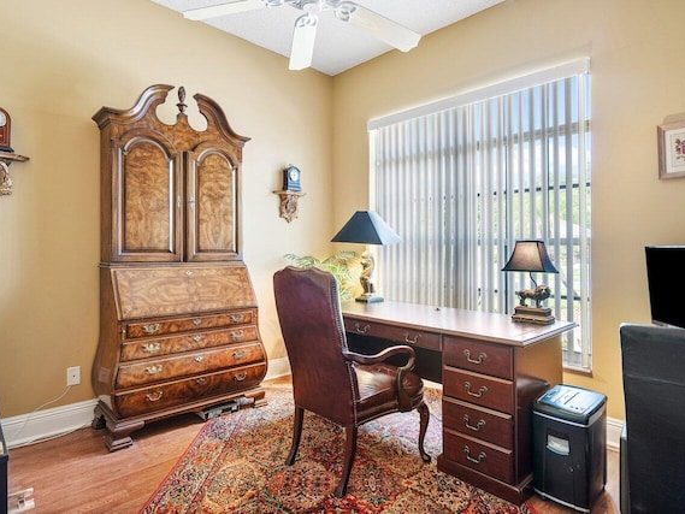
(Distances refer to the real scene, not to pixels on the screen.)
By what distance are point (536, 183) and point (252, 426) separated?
2607mm

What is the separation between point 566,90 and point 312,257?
2.58m

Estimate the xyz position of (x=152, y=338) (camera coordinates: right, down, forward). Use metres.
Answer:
(-1.22, 0.53, 2.59)

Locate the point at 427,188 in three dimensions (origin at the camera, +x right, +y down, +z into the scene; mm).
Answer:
(762, -612, 3599)

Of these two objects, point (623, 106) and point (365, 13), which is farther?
point (623, 106)

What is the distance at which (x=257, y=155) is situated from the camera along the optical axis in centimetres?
377

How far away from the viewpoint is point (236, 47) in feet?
11.9

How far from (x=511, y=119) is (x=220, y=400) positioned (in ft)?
9.70

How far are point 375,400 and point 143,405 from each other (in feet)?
4.86

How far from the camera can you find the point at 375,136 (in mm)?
4086

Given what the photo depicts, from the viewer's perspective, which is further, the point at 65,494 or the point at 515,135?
the point at 515,135

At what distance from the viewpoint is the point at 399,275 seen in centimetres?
385

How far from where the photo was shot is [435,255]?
139 inches

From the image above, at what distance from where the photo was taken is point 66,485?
2.06m

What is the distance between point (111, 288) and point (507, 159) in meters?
2.92

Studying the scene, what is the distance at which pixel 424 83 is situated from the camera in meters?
3.58

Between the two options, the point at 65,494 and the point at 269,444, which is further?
the point at 269,444

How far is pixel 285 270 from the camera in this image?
209 centimetres

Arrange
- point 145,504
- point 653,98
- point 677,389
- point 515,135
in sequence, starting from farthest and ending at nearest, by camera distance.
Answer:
1. point 515,135
2. point 653,98
3. point 145,504
4. point 677,389

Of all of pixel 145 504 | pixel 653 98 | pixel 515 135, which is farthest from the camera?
pixel 515 135

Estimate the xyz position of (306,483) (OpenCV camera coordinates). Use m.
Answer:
(-0.18, 1.16, 2.07)

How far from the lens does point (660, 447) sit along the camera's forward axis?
1.25m

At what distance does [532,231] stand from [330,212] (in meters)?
2.17
